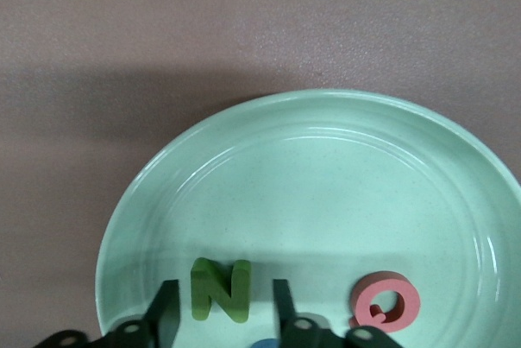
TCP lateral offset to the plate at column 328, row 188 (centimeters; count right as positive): +4.9
